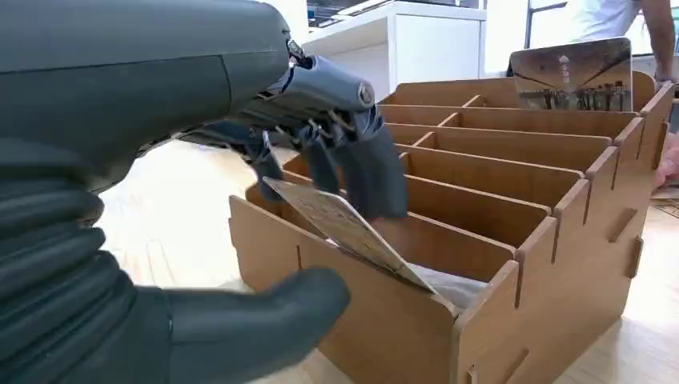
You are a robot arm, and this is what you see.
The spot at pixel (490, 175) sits 7.1 in from the camera.
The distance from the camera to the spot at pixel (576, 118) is 7.5 in.
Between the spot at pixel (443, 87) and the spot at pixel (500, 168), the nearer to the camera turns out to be the spot at pixel (500, 168).
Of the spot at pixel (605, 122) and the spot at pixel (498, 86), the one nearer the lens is the spot at pixel (605, 122).
